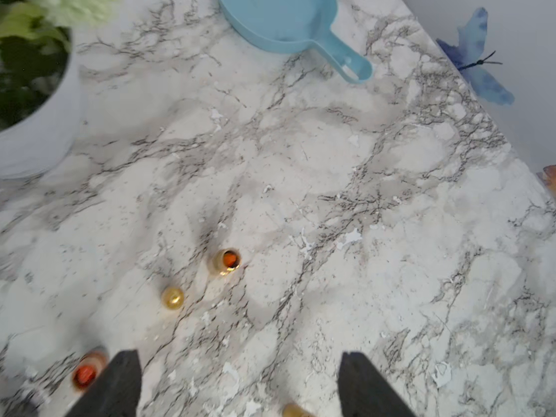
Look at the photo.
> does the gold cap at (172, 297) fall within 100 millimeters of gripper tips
No
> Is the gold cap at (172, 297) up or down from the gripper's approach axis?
down
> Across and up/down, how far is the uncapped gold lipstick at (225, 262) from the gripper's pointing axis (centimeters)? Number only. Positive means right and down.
(-1, 10)
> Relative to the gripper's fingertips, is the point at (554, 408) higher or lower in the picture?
Lower
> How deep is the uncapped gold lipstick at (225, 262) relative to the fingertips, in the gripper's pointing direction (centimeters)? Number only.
16
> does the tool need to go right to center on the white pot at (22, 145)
No
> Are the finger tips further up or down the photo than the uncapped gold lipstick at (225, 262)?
Down
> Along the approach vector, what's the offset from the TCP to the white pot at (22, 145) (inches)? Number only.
5
